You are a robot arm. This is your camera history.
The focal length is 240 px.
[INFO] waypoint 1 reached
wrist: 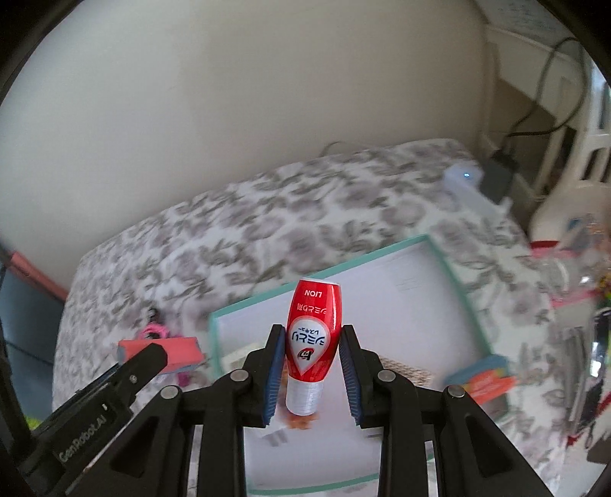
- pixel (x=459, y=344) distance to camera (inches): 8.3
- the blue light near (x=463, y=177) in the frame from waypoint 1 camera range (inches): 11.1
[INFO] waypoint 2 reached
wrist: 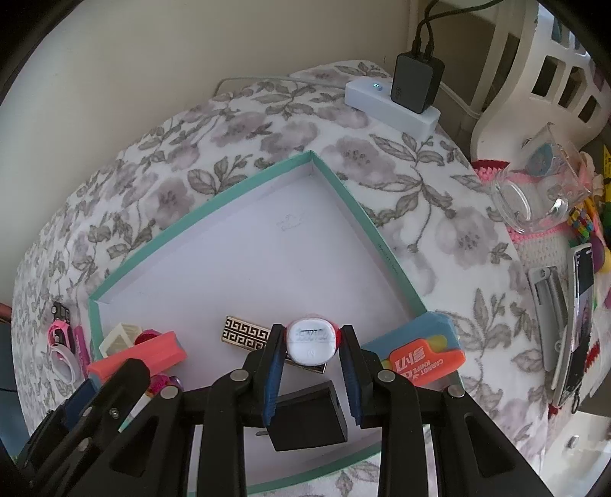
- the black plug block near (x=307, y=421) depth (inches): 5.0
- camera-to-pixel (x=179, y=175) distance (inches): 9.3
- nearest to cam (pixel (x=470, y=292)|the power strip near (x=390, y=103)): pixel (x=470, y=292)
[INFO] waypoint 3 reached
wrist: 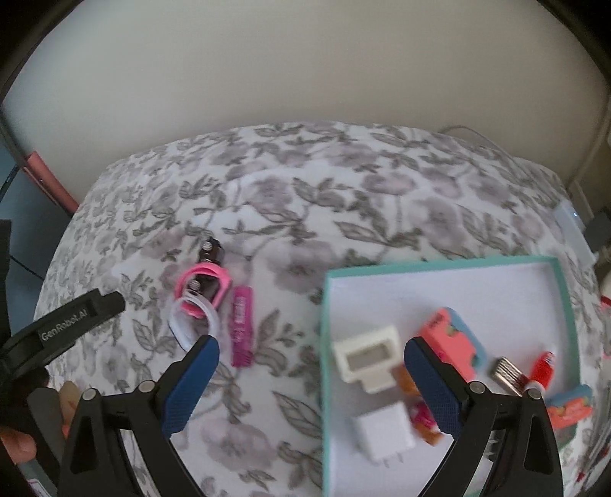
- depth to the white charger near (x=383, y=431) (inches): 5.4
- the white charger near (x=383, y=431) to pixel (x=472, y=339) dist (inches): 4.3
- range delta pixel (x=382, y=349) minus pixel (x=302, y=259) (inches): -2.7
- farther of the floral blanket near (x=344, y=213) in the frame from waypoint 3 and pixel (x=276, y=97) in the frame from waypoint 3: pixel (x=276, y=97) in the frame from waypoint 3
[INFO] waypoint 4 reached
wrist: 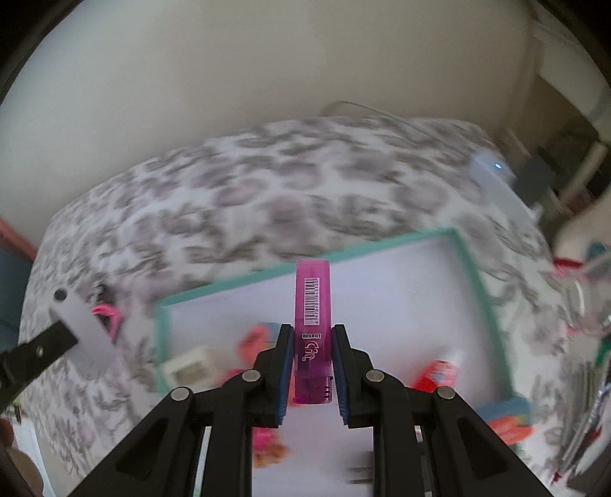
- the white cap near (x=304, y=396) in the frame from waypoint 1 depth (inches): 4.6
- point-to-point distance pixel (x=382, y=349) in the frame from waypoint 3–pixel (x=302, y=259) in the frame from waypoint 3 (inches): 4.6
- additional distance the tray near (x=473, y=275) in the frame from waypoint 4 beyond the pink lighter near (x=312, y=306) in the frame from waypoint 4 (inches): 1.8
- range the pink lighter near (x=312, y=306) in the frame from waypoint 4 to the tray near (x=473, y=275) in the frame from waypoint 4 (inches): 5.9
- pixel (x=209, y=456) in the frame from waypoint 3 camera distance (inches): 6.5
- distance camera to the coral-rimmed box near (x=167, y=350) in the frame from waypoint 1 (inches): 5.7
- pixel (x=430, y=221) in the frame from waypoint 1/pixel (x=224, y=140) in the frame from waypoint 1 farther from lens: pixel (x=224, y=140) in the frame from waypoint 1
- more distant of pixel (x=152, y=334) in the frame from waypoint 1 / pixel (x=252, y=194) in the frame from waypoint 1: pixel (x=252, y=194) in the frame from waypoint 1
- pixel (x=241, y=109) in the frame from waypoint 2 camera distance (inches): 10.4
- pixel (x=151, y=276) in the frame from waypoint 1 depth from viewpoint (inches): 15.4
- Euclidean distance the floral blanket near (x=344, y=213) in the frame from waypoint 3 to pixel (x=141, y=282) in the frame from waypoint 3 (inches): 11.3
